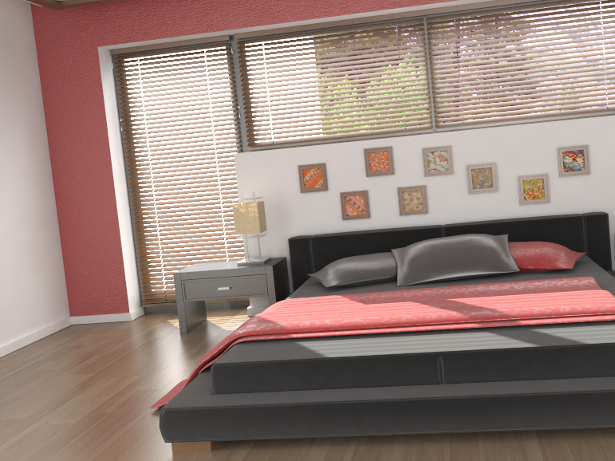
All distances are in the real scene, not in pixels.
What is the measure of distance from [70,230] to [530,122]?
3.58m

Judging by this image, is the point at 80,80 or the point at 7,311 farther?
the point at 80,80

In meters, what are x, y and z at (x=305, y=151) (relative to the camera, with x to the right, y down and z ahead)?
(-0.02, -0.56, 5.05)

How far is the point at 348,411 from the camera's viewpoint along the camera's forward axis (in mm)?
2641

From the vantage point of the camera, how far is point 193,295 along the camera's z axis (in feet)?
16.0

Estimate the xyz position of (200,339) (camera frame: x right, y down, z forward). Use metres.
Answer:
(-0.70, 0.71, 4.70)

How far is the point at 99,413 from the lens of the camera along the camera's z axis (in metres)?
3.42

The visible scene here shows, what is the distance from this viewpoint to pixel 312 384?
282 cm

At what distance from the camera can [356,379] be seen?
2.78 metres

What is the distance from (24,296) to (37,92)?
1.56 meters

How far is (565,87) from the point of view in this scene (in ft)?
16.1

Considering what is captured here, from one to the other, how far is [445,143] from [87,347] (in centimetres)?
279

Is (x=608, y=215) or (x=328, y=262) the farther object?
(x=328, y=262)

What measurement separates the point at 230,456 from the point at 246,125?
318 centimetres

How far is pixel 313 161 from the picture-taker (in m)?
5.05

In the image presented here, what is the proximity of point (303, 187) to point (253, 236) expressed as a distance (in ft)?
1.66

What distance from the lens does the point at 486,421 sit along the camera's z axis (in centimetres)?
254

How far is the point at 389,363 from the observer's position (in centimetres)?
275

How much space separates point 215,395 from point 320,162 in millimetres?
2492

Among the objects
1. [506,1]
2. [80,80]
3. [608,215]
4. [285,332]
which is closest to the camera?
[285,332]

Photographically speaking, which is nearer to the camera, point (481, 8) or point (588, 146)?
point (588, 146)

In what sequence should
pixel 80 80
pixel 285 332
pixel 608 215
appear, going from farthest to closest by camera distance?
pixel 80 80, pixel 608 215, pixel 285 332

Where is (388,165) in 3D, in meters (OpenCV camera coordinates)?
(0.57, -0.46, 4.94)
